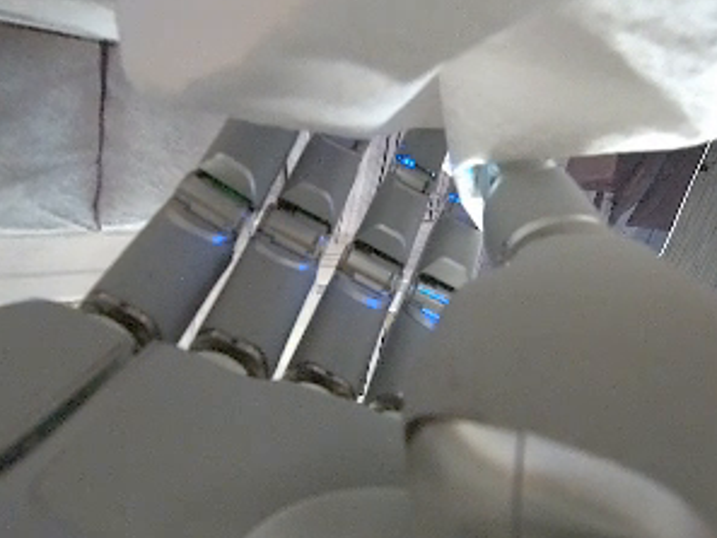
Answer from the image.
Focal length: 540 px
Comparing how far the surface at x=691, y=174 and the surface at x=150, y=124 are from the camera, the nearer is the surface at x=150, y=124.
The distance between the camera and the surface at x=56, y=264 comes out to 49.5 cm.
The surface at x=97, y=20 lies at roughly 43.9 cm from the camera.
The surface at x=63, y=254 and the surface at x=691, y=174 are 95.6 cm apart.
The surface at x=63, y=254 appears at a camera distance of 49.5 cm.
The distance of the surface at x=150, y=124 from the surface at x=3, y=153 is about 11.0 cm.
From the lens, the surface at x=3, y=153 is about 44.3 cm away.
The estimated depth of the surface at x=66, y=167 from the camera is 46.7 cm.
